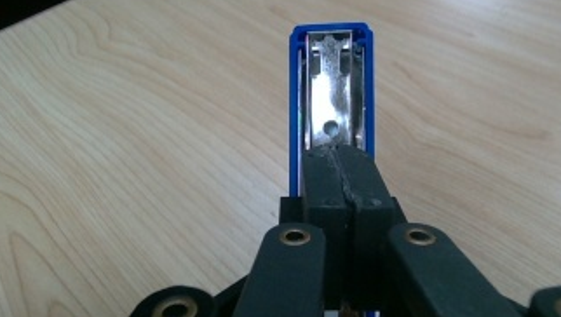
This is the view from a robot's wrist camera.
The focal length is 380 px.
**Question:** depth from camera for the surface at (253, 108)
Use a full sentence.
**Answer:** The surface at (253, 108) is at a depth of 0.231 m.

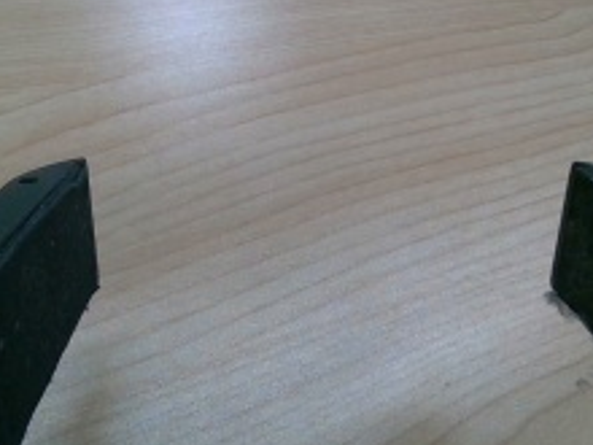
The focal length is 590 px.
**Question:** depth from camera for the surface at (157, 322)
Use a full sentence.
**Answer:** The surface at (157, 322) is at a depth of 0.122 m.

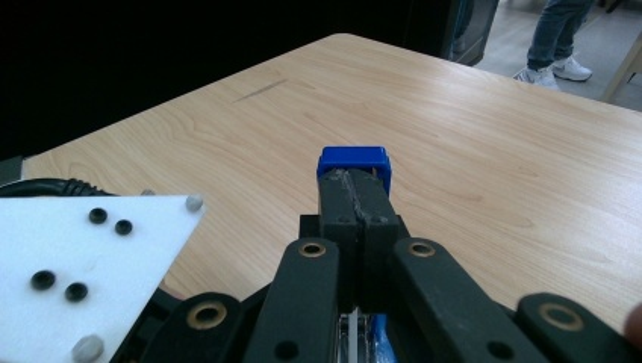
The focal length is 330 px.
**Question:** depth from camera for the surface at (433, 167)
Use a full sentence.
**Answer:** The surface at (433, 167) is at a depth of 0.311 m.

